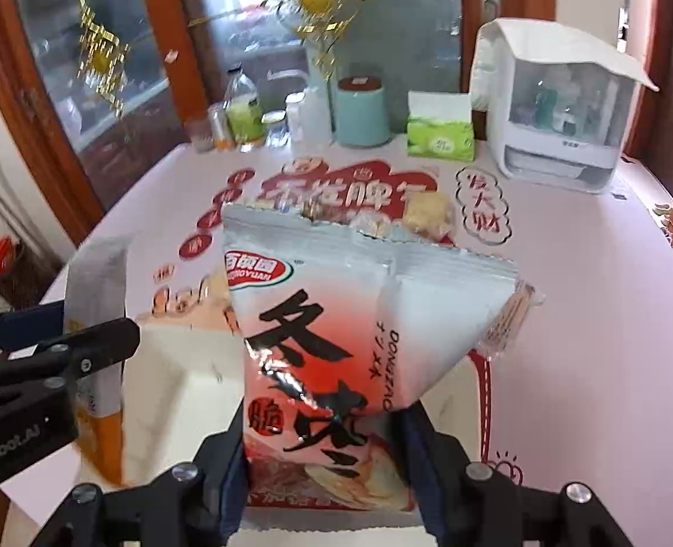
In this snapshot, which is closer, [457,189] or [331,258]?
[331,258]

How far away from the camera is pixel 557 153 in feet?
1.60

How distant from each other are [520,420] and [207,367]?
12.59 inches

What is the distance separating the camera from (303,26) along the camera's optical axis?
606 millimetres

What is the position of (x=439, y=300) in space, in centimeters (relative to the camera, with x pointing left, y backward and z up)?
(-2.5, -8.2, -0.6)

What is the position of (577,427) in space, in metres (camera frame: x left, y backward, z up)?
(-0.248, -0.270, -0.148)

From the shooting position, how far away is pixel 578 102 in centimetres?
43.7

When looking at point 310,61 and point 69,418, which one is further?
point 310,61

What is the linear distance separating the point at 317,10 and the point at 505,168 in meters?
0.48

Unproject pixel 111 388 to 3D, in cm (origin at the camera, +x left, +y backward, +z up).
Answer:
(10.2, -12.9, -4.9)

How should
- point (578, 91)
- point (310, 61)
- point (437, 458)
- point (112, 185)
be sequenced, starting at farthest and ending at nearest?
point (112, 185) → point (310, 61) → point (578, 91) → point (437, 458)

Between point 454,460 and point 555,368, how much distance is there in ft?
1.07

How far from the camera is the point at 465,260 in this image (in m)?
0.08

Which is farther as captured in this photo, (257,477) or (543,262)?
(543,262)

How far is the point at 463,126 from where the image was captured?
59.3 centimetres

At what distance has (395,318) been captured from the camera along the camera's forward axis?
82mm

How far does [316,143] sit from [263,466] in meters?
0.71

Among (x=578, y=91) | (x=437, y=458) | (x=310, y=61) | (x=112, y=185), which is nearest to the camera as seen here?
(x=437, y=458)

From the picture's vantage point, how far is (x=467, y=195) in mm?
542

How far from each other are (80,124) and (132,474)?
118.3 centimetres

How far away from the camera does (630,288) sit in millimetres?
380

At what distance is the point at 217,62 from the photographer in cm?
68.8

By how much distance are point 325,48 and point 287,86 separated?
130 millimetres
